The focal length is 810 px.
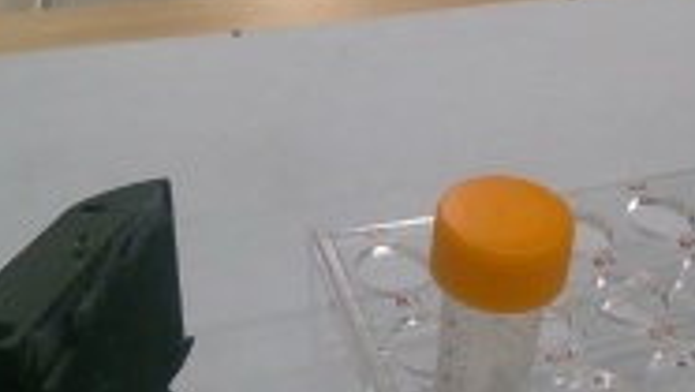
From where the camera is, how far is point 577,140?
1.167 feet

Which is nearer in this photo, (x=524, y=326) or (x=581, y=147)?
(x=524, y=326)

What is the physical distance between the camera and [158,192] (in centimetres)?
9.4

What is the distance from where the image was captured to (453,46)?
0.426 meters

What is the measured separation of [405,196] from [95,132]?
14.0cm

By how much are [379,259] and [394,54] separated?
0.250m

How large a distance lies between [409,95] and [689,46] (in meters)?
0.164

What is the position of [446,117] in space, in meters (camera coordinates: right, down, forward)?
(0.046, -0.036, 0.371)

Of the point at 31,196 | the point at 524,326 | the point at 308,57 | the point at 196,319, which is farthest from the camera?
the point at 308,57

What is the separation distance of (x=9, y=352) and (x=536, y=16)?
0.429 metres

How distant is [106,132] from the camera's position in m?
0.359

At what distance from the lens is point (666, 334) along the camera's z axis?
16.9cm

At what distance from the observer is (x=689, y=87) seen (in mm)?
392

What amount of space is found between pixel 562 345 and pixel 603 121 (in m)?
0.224

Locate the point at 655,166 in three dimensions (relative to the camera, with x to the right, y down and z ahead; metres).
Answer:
(0.132, -0.013, 0.340)

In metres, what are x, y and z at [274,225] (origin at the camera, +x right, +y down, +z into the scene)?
(-0.027, 0.011, 0.308)

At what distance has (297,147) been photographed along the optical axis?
1.150 ft

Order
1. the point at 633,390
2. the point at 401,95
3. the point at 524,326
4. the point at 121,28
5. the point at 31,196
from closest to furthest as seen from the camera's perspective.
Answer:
the point at 524,326 → the point at 633,390 → the point at 31,196 → the point at 401,95 → the point at 121,28

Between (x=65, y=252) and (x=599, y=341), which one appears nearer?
(x=65, y=252)

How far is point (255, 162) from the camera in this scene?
34.2 cm

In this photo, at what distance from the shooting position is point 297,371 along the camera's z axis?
0.251m

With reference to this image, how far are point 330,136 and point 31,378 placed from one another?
0.295 m
